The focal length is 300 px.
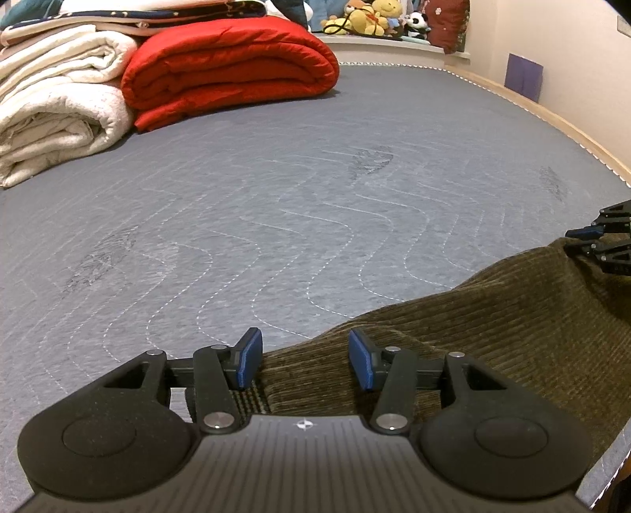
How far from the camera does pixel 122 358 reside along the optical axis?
0.220 metres

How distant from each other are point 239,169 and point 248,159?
0.039 m

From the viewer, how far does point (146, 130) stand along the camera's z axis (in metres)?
0.643

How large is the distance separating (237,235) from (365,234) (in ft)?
0.484

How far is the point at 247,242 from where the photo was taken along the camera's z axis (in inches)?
12.84

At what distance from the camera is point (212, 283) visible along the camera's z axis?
0.937ft

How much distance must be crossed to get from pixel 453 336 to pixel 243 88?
2.435ft

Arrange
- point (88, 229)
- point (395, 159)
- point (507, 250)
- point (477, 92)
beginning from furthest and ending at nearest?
point (477, 92) > point (395, 159) > point (88, 229) > point (507, 250)

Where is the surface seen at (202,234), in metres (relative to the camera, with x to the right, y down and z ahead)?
(-0.128, -0.036, 0.339)

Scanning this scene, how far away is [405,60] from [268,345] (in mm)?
1496

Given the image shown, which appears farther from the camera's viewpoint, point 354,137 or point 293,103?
point 293,103

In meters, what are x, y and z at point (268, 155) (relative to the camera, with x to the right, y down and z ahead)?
(-0.066, -0.187, 0.478)

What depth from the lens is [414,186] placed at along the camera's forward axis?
15.77 inches

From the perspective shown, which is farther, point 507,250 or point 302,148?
point 302,148

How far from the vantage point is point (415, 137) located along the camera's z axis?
0.532 m

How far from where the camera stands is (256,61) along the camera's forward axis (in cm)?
59.6

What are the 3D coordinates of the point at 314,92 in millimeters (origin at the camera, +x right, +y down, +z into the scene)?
(20, -473, 713)

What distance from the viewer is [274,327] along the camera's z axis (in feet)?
0.818

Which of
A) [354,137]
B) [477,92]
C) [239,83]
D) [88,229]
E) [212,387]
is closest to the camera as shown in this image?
[212,387]

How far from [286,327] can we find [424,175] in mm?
334

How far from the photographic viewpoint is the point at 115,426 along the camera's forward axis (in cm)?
5.0

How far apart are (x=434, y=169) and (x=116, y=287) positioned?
19.29 inches
